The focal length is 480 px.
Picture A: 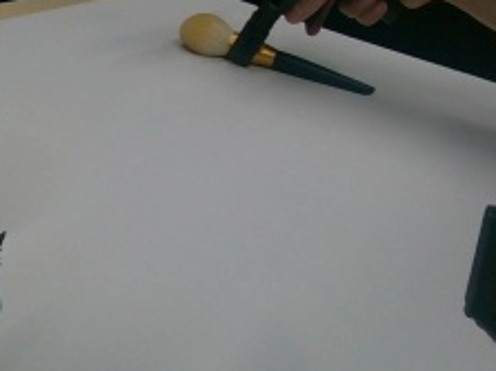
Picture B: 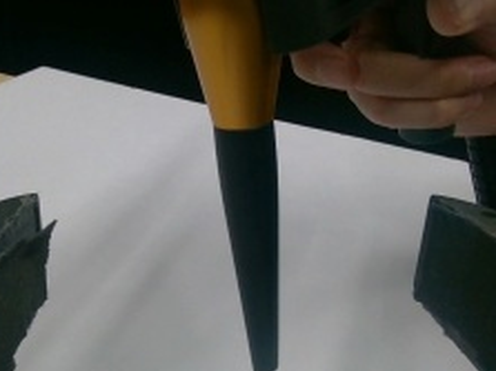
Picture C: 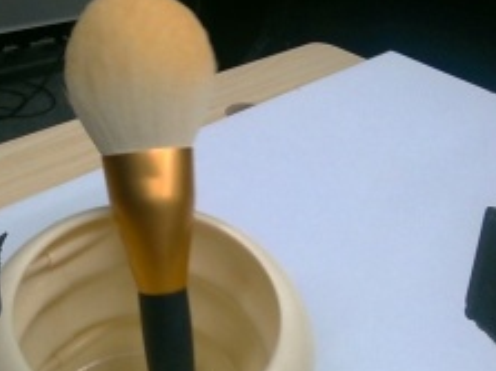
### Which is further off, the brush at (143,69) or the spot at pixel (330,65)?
Of the brush at (143,69) and the spot at pixel (330,65), the one farther from the camera is the spot at pixel (330,65).

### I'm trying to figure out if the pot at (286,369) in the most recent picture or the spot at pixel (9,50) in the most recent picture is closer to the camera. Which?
Checking the pot at (286,369) in the most recent picture against the spot at pixel (9,50) in the most recent picture, the one with less depth is the pot at (286,369) in the most recent picture.

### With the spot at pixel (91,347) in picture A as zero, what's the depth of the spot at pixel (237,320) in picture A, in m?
The extra depth of the spot at pixel (237,320) in picture A over the spot at pixel (91,347) in picture A is 0.030 m.

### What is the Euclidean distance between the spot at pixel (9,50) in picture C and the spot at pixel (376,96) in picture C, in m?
The spot at pixel (9,50) in picture C and the spot at pixel (376,96) in picture C are 1.907 m apart.

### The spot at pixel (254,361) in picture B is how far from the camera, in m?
The distance from the camera to the spot at pixel (254,361) in picture B is 0.162 m.

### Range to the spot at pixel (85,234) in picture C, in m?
The distance between the camera and the spot at pixel (85,234) in picture C comes out to 0.172 m.

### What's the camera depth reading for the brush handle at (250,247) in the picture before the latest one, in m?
The depth of the brush handle at (250,247) in the picture before the latest one is 0.142 m.

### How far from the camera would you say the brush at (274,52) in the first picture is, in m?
From the lens, the brush at (274,52) in the first picture is about 0.467 m away.

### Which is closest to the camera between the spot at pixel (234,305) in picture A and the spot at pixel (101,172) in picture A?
Between the spot at pixel (234,305) in picture A and the spot at pixel (101,172) in picture A, the one more in the foreground is the spot at pixel (234,305) in picture A.

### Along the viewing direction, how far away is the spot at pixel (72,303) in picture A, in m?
In camera coordinates, the spot at pixel (72,303) in picture A has a depth of 0.200 m.

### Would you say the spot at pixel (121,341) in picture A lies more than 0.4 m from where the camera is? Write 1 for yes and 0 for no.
0

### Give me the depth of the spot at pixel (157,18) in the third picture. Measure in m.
The distance between the lens and the spot at pixel (157,18) in the third picture is 0.137 m.

